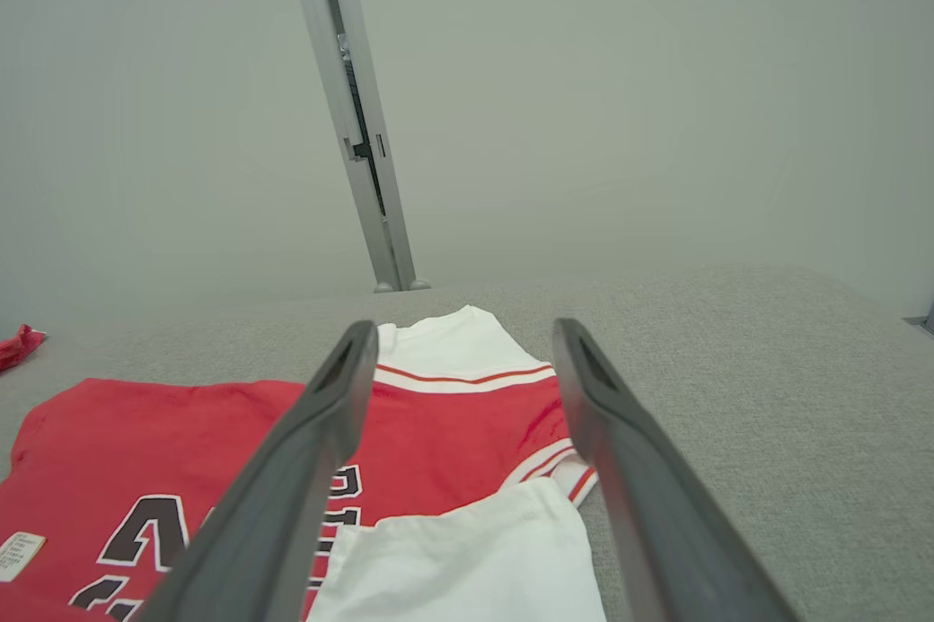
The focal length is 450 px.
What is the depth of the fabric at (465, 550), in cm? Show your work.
Physical size ≈ 12.2 cm
Edge pixels: (333, 550), (589, 550)
Apparent size = 589 − 333 = 256 px
Depth = focal length × physical size ÷ apparent size = 450 × 12.2 ÷ 256 = 21.4 cm
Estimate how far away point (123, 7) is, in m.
0.64
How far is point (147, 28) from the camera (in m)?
0.65
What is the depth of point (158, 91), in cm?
69.8
